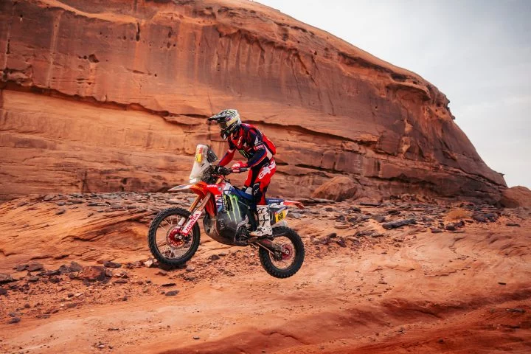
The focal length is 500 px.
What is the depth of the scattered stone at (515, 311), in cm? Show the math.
Endpoints: (506, 310), (525, 311)
Actual size ≈ 25.0 cm
Size in pixels = √((525 - 506)² + (311 - 310)²) = 19 px
Distance = focal length × actual size / size in pixels = 500 × 25.0 / 19 = 657.9 cm
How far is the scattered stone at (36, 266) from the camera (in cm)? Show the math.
Endpoints: (26, 268), (43, 266)
Actual size ≈ 30.6 cm
Size in pixels = √((43 - 26)² + (268 - 266)²) = 17 px
Distance = focal length × actual size / size in pixels = 500 × 30.6 / 17 = 900.0 cm
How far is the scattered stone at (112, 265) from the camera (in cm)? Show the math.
Endpoints: (103, 264), (121, 265)
Actual size ≈ 32.5 cm
Size in pixels = √((121 - 103)² + (265 - 264)²) = 18 px
Distance = focal length × actual size / size in pixels = 500 × 32.5 / 18 = 902.8 cm
